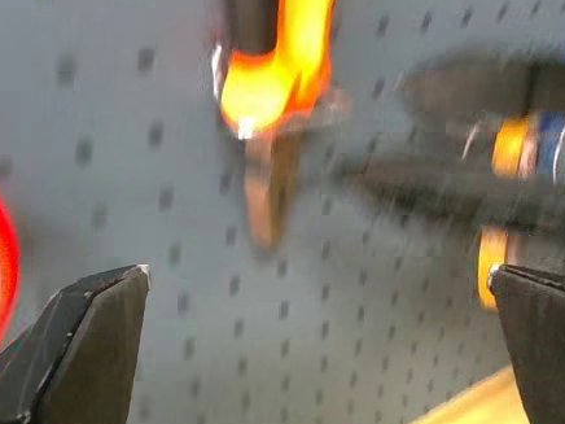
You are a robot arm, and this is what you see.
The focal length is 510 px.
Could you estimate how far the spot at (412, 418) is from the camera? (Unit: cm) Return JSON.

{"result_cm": 36.4}

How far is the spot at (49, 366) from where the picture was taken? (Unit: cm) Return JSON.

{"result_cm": 6.6}

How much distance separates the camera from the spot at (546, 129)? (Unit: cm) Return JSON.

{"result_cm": 17.2}

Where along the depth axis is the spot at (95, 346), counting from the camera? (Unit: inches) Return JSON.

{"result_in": 3.0}

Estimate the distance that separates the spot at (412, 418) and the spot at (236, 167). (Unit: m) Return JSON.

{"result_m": 0.262}

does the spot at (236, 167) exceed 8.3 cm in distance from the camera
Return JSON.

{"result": true}

